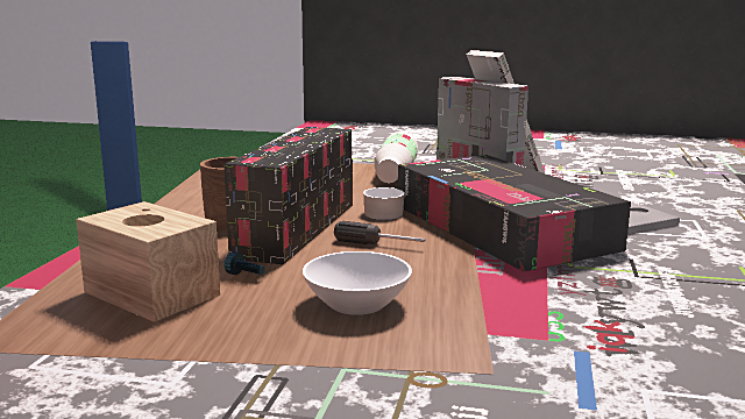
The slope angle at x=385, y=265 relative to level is 61°.
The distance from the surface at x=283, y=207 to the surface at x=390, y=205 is 172 millimeters.
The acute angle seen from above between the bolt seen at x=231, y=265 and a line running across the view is 32°.
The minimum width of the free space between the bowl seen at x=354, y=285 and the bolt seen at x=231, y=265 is 53 millimeters.
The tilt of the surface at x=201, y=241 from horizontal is 90°.
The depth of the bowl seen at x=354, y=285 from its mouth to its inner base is 26 millimeters.
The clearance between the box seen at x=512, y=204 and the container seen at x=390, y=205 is 5 millimeters.
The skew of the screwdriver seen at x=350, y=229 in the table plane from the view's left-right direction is 19°.
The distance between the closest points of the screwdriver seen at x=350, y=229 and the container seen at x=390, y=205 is 68 millimeters.
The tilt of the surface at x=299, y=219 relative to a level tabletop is 90°.
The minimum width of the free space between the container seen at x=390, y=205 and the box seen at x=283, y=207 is 20 millimeters.
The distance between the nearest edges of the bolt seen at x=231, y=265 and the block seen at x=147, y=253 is 29 millimeters.
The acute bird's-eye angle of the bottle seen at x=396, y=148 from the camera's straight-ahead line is 8°.
